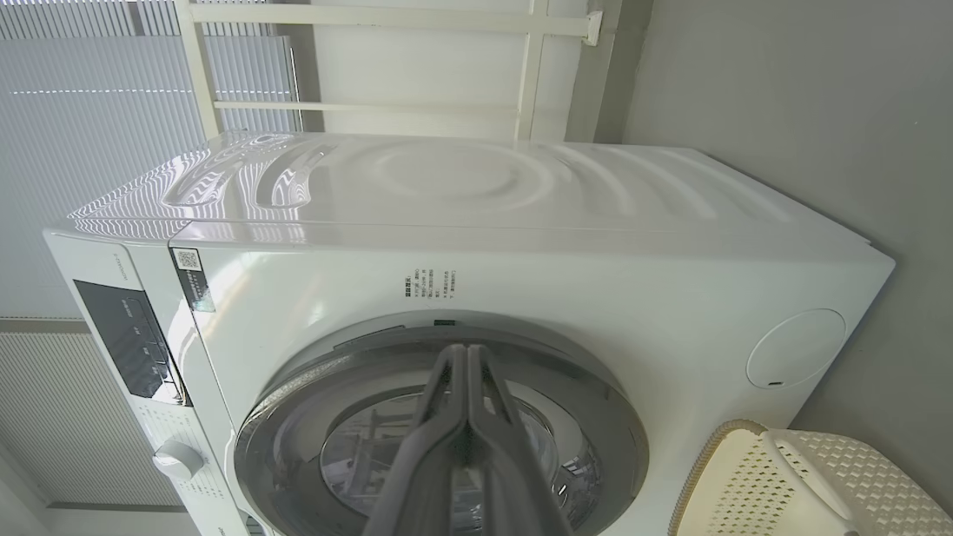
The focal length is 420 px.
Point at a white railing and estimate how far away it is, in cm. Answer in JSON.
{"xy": [533, 23], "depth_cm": 92.8}
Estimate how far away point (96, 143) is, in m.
1.045
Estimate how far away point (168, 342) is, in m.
0.400
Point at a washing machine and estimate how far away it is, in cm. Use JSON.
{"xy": [282, 270], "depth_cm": 35.9}
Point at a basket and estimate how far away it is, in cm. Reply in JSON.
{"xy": [807, 525], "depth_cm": 49.2}
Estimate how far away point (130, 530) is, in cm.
165.4
